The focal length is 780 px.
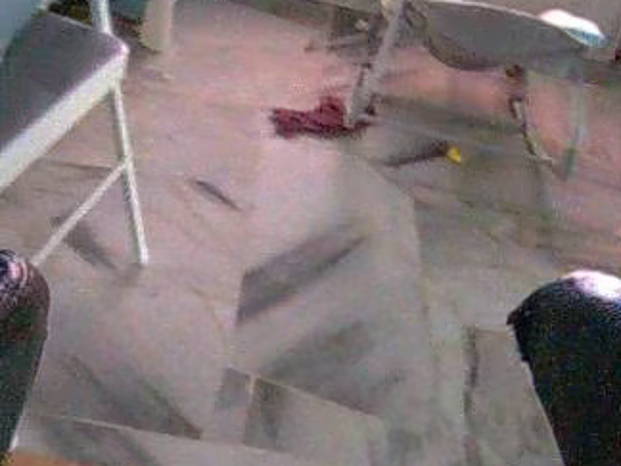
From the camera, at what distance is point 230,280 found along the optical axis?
49.27 inches

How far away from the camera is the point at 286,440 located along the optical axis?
1.034 metres

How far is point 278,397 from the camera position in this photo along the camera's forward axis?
3.565 feet

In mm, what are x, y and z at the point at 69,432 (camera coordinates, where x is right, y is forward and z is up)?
(-305, 955, -254)

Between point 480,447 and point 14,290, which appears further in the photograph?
point 480,447

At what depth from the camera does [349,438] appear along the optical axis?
1065mm

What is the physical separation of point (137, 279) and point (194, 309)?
4.24 inches

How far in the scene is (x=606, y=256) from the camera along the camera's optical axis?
1.570m

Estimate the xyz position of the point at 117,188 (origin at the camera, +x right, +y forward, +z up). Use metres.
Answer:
(-0.346, 1.372, 0.080)

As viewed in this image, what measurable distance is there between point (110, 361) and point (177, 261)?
24.7 cm

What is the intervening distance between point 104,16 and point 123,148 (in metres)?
0.193

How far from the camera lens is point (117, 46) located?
3.203ft

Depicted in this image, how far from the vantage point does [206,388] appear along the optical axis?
1066 mm

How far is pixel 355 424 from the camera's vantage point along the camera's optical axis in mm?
1085

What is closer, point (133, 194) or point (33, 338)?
point (33, 338)

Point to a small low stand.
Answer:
(483, 33)

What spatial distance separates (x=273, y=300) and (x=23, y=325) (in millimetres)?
1154
